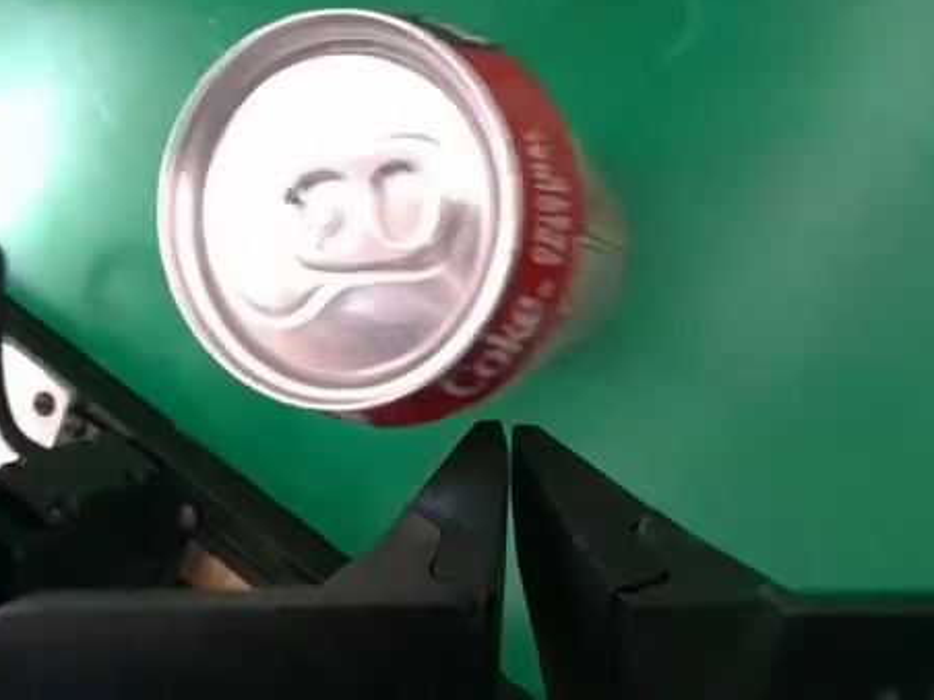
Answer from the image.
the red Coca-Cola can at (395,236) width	6.0 cm
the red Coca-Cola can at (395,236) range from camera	8.9 cm
